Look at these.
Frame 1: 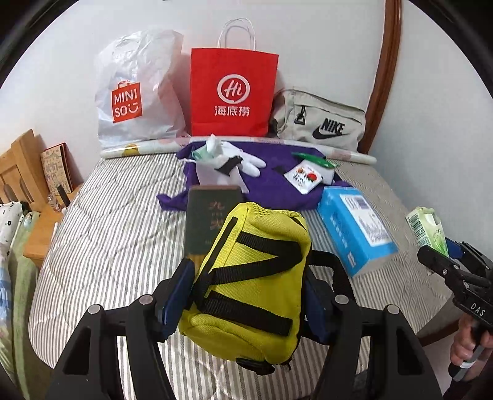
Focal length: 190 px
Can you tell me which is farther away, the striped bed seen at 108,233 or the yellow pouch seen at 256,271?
striped bed
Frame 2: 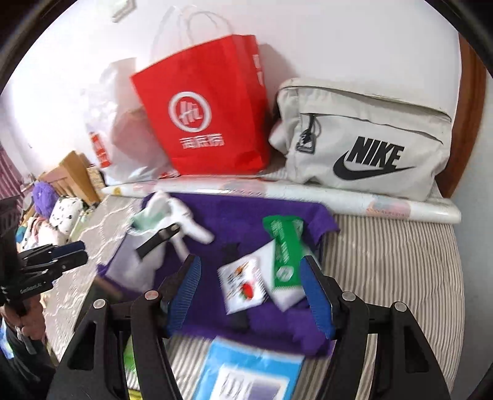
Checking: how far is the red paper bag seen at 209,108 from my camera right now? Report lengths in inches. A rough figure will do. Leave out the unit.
11
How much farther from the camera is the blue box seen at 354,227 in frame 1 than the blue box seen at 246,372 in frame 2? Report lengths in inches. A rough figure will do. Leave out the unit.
5
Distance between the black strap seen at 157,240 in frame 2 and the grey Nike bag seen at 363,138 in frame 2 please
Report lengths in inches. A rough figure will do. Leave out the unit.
14
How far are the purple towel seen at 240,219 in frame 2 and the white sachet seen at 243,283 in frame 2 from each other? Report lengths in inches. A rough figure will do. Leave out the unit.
5
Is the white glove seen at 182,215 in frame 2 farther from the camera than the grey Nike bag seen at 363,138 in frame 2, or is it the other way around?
white glove
